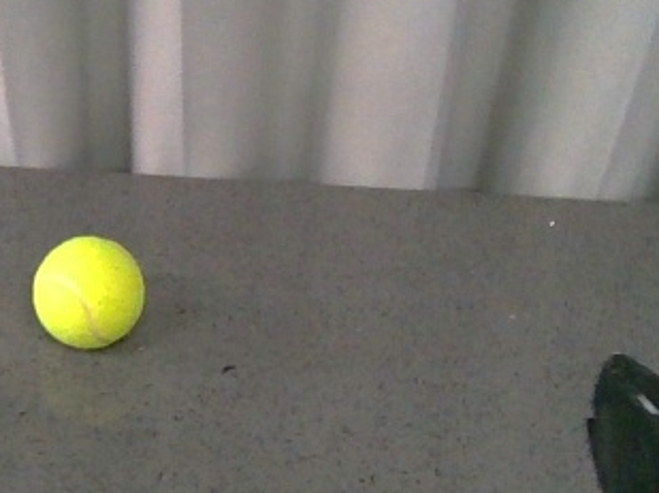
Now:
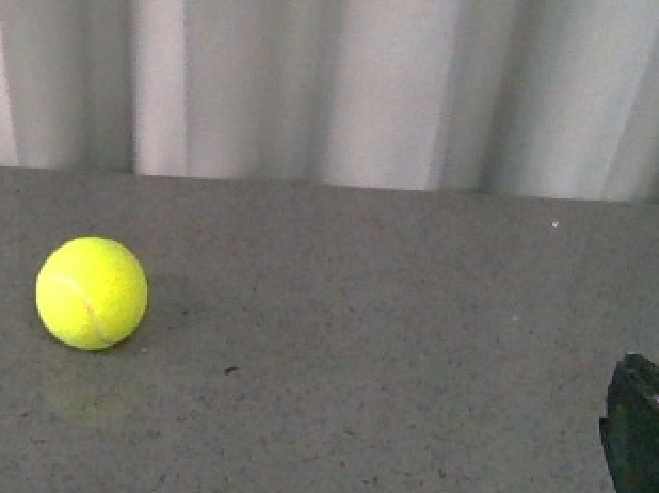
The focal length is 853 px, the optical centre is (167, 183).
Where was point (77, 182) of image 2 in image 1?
[75, 182]
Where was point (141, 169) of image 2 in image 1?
[139, 169]
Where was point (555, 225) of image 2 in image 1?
[552, 224]
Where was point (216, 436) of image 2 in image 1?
[213, 435]
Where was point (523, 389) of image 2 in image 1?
[520, 387]
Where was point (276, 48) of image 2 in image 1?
[273, 47]
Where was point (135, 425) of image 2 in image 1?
[132, 424]
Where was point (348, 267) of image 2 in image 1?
[345, 267]
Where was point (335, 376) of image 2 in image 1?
[332, 375]
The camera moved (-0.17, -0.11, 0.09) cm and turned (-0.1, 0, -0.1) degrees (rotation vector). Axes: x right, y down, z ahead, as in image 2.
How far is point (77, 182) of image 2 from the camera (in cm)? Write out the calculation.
Match in image 1: (75, 182)
Lens distortion: small
Corrected for the turn = (75, 182) rotated by (0.1, 0, 0.1) degrees = (75, 180)
Disparity in x = 75 - 77 = -2 px, too small to triangulate
Depth by eye: about 70.8 cm
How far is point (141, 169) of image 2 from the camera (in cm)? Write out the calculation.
Match in image 1: (139, 169)
Lens distortion: small
Corrected for the turn = (139, 169) rotated by (0.1, 0, 0.1) degrees = (139, 167)
Disparity in x = 139 - 141 = -2 px, too small to triangulate
Depth by eye: about 72.7 cm
